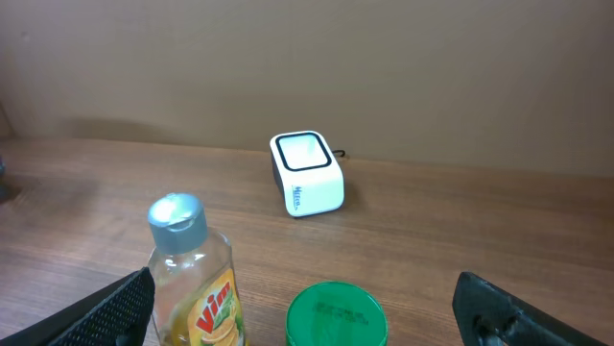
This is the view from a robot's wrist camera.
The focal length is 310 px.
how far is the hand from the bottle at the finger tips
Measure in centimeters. Something like 13.0 cm.
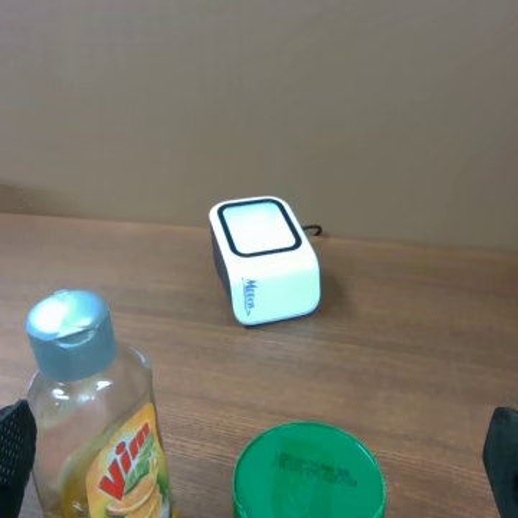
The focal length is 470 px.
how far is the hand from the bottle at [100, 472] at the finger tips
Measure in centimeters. Something like 12.9 cm.
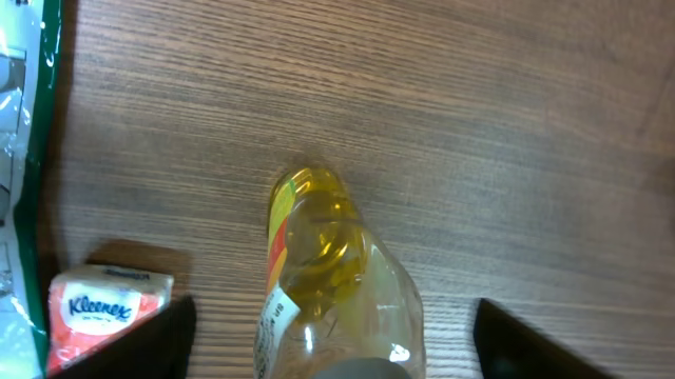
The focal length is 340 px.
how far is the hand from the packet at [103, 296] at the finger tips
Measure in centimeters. Something like 14.4 cm.
